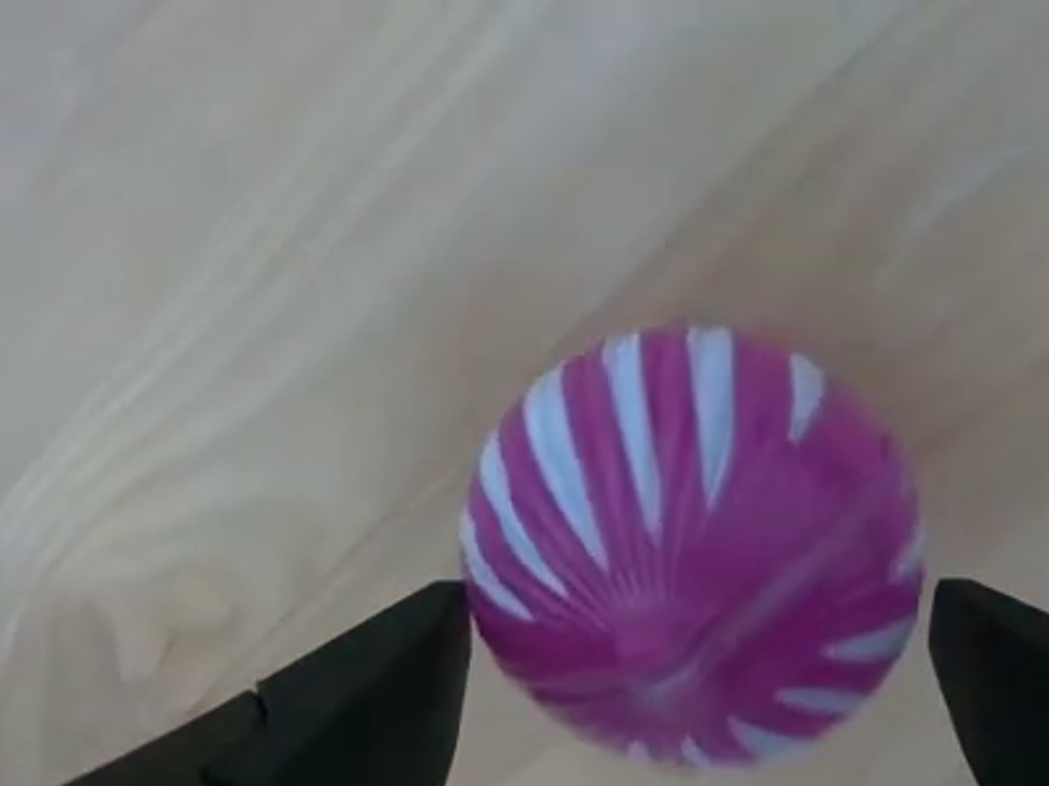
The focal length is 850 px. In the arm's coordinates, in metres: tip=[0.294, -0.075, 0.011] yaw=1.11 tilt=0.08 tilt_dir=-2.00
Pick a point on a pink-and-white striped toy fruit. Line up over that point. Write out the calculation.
Pink-and-white striped toy fruit: pixel (692, 526)
Going straight down, the gripper lands at: (711, 624)
Offset right in the image ≈ -0.003 m
Offset up in the image ≈ 0.020 m
Image right, in the arm's axes = (cos(yaw), sin(yaw)) = (cos(1.11), sin(1.11)) = (0.445, 0.896)
Image up, in the arm's axes = (-sin(yaw), cos(yaw)) = (-0.896, 0.445)
Move = offset right × image right + offset up × image up = -0.003 × (0.445, 0.896) + 0.020 × (-0.896, 0.445) = (-0.019, 0.006) m
Target = tip + move = (0.294, -0.075) + (-0.019, 0.006) = (0.275, -0.069) m
Distance to move = √((-0.019)² + 0.006²) = 0.01992 m
Lined up before moving (within 0.02 m)? 0.01992 < 0.02, so yes
